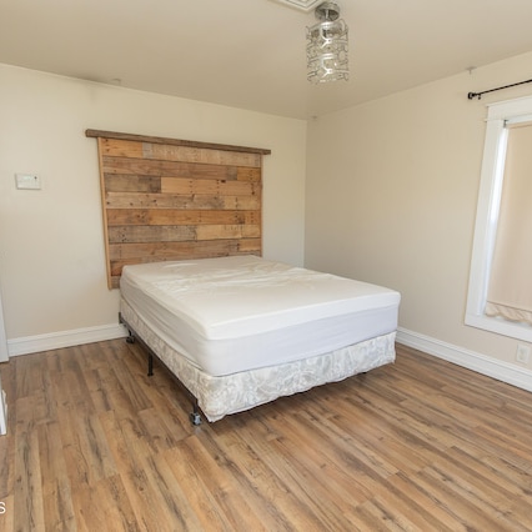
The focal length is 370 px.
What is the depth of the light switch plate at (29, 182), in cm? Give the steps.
Opposite edges: (14, 182), (41, 182)
Real size ≈ 21.5 cm
Size in the image = 41 - 14 = 27 px
Depth = focal length * real size / size in the image = 370 * 21.5 / 27 = 294.6 cm
